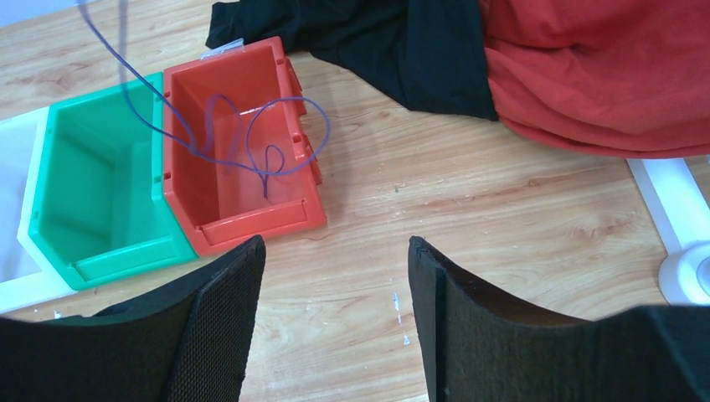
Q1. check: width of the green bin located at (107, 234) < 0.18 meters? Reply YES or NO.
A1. YES

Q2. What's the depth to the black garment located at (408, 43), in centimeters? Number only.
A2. 34.0

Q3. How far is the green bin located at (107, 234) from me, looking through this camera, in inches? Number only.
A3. 14.5

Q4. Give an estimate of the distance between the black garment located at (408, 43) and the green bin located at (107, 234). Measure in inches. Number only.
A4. 14.1

